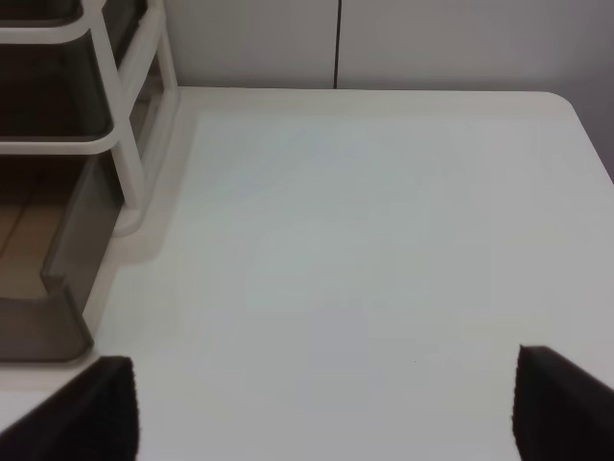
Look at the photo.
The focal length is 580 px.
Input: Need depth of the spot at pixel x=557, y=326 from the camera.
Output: approximately 18.0in
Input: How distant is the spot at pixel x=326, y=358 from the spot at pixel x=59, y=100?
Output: approximately 10.3in
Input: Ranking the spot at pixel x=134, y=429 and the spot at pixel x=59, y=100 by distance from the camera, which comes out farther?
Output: the spot at pixel x=59, y=100
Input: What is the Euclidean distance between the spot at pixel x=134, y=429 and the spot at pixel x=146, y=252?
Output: approximately 15.2in
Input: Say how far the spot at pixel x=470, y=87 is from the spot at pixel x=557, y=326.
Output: approximately 14.1in
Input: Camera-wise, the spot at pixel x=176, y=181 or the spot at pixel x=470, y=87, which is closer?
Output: the spot at pixel x=176, y=181
